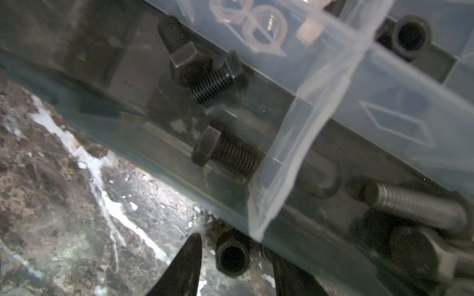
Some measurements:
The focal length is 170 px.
If a rail moved the gripper sideways until it reached the matching black nut at column 410, row 33, would it carry the gripper right or left in the camera image?
1) right
2) left
Answer:
1
Seen from the reverse side of a transparent slide of this photo, which side of the small black metal hex nut at column 232, row 257 is the matching black nut at column 410, row 33 on: left or right?
1) left
2) right
Answer:
1
